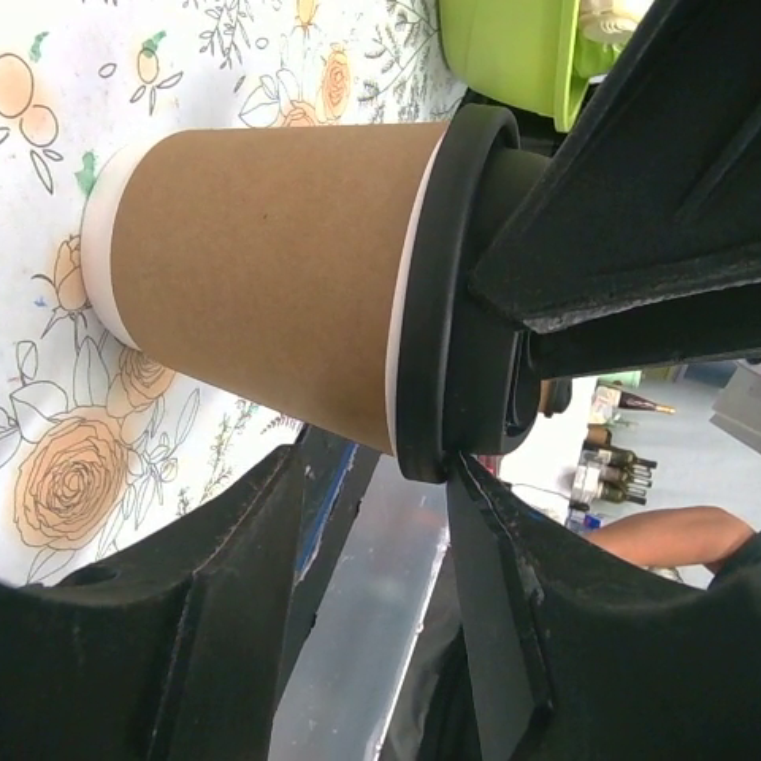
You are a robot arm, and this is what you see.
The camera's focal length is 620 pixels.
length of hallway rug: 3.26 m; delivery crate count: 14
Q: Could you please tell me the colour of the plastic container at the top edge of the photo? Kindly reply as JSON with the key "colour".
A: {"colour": "lime green"}
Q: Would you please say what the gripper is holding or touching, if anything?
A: A lidded paper cup
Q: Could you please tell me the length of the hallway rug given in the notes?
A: The hallway rug is 3.26 m long.
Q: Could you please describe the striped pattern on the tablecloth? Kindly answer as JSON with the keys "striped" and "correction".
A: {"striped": false, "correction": "The tablecloth has a floral pattern with flowers and leaves, not stripes."}
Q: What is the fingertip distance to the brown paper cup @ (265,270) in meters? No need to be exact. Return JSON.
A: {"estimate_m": 0.05}
